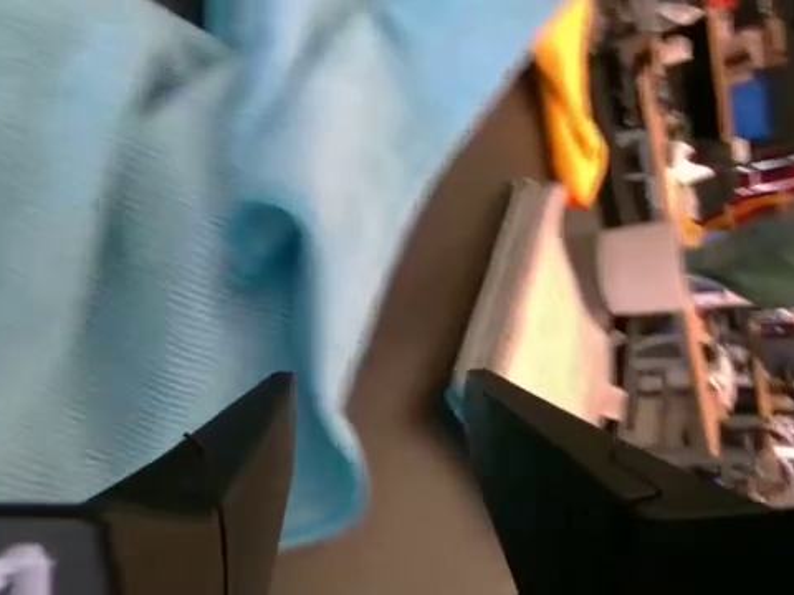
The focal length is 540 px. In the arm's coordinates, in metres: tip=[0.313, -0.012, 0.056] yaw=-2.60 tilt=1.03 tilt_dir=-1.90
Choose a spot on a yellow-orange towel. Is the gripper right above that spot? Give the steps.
Yellow-orange towel: at (561, 55)
Spot straight below the gripper: (184, 398)
Error right in the picture ≈ 0.312 m
Error up in the picture ≈ 0.278 m
Picture right, in the arm's axes = (cos(yaw), sin(yaw)) = (cos(-2.60), sin(-2.60)) = (-0.857, -0.516)
Picture up, in the arm's axes = (-sin(yaw), cos(yaw)) = (0.516, -0.857)
Move = error right × picture right + error up × picture up = 0.312 × (-0.857, -0.516) + 0.278 × (0.516, -0.857) = (-0.124, -0.399) m
Goal = tip + move = (0.313, -0.012) + (-0.124, -0.399) = (0.189, -0.411) m
Distance to move = √((-0.124)² + (-0.399)²) = 0.418 m
Lined up (within 0.02 m)? 0.418 ≥ 0.02, so no
